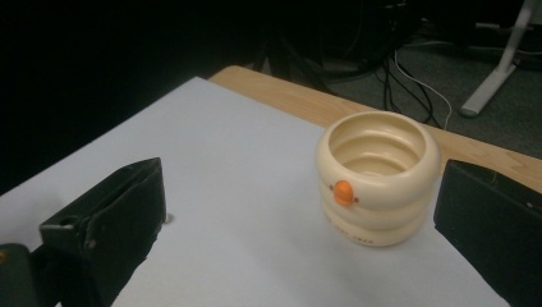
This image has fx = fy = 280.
Prompt: Give your best guess for how wide the cream holder is. No need to be exact. Write numbers in words.
Response: nine centimetres

